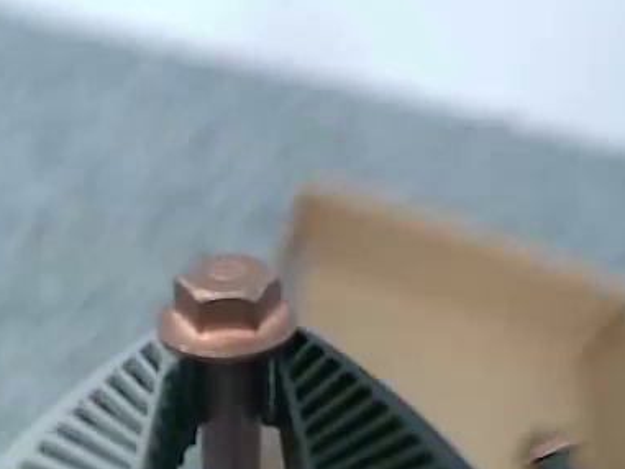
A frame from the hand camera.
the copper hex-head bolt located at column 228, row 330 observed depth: 4.3 inches
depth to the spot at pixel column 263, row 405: 4.6 inches
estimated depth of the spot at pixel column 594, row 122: 19.7 inches
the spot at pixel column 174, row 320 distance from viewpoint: 4.4 inches
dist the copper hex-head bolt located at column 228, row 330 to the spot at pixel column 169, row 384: 0.5 inches
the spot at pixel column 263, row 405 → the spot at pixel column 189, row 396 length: 0.5 inches
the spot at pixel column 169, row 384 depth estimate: 4.1 inches
